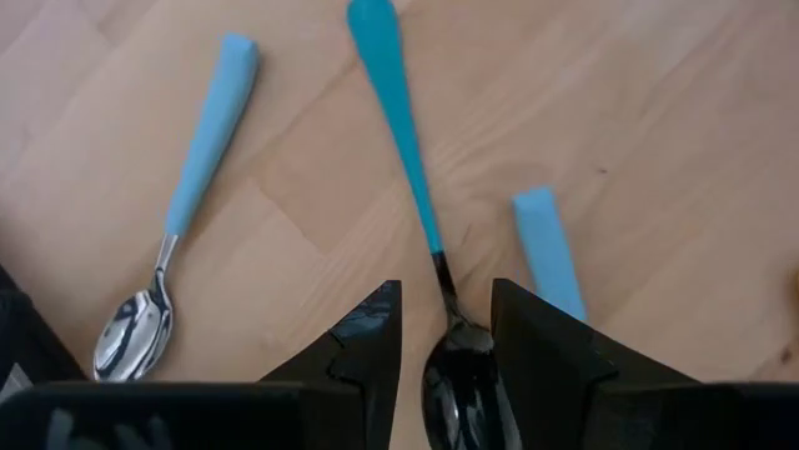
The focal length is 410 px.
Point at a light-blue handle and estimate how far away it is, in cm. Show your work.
Position in the image: (237, 63)
Endpoints: (182, 233), (245, 37)
Apparent span = sqrt((245 - 182)**2 + (233 - 37)**2) = 206 px
Physical span ~ 9.1 cm
Depth = focal length * physical span / apparent span = 410 * 9.1 / 206 = 18.1 cm
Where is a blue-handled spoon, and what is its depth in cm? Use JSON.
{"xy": [137, 331], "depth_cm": 17.3}
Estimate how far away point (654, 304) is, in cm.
14.9
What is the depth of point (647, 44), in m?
0.153
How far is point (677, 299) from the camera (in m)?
0.148
